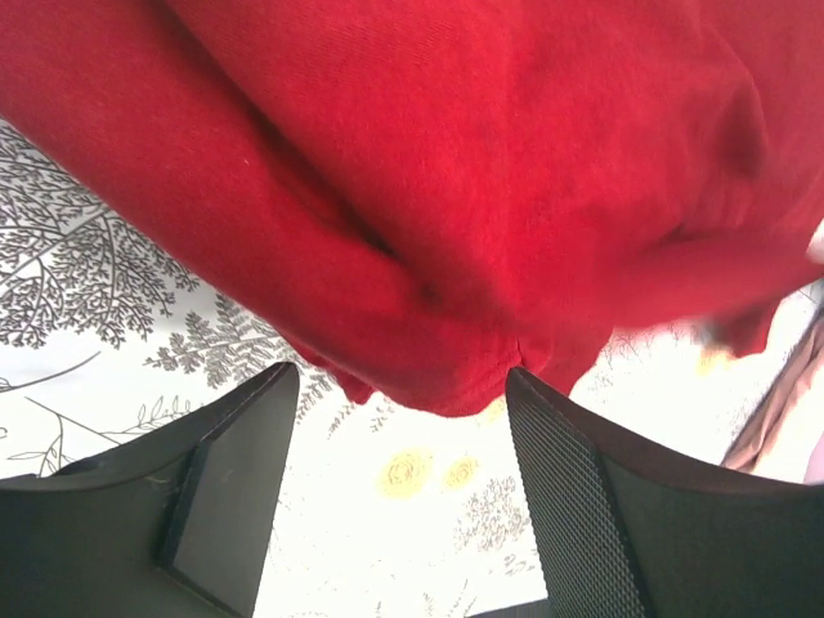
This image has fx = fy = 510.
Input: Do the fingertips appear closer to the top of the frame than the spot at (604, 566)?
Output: Yes
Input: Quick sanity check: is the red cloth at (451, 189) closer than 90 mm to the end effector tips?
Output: Yes
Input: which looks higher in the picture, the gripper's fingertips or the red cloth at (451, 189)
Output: The red cloth at (451, 189)
